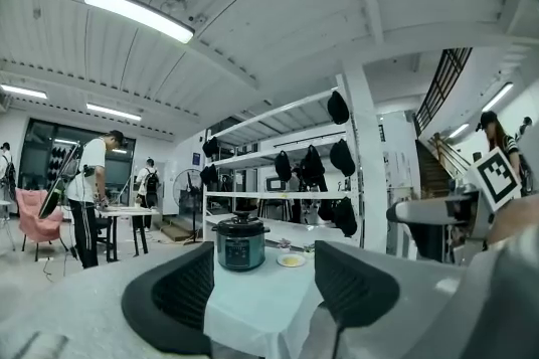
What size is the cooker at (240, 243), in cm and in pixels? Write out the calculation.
Actual span ≈ 28.9 cm
Edges: (240, 211), (240, 270)
Span in the image = 270 − 211 = 59 px
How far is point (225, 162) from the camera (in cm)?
193.5
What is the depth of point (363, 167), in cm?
134.0
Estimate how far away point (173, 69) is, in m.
1.973
